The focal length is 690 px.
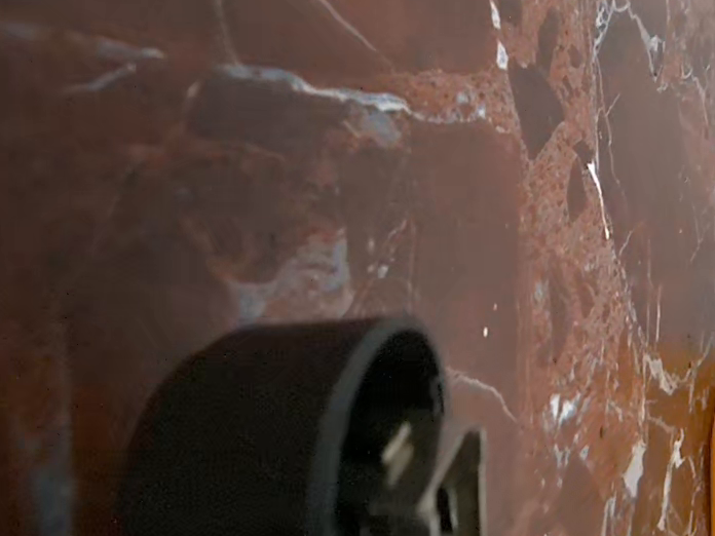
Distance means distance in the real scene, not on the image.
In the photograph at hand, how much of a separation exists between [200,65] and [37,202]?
0.027m

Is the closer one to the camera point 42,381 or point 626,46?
point 42,381

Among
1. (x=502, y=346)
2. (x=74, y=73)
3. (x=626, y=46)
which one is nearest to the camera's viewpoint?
(x=74, y=73)

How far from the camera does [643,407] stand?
246 millimetres

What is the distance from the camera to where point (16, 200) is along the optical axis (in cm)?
8.7

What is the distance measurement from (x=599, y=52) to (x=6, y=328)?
183 mm

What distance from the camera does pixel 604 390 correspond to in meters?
0.216

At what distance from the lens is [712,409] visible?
322mm

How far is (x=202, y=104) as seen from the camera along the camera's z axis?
4.06 inches

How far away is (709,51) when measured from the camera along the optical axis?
0.326m

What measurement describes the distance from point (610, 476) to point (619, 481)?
0.011 meters

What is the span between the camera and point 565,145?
19.2 cm

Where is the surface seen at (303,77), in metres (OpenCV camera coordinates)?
(-0.008, -0.030, 0.116)

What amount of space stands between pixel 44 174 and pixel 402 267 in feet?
0.217

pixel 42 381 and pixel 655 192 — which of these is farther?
pixel 655 192

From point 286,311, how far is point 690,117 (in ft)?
0.841

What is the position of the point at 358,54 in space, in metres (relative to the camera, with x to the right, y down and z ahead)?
(0.000, -0.036, 0.126)

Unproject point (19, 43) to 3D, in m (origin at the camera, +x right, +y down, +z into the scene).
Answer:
(-0.036, -0.024, 0.085)

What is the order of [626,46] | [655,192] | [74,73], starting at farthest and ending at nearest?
[655,192] > [626,46] > [74,73]

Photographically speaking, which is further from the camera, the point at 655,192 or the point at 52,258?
the point at 655,192

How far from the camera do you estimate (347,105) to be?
12.4 cm

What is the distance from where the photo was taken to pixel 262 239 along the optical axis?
0.112m

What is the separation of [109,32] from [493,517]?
0.125m
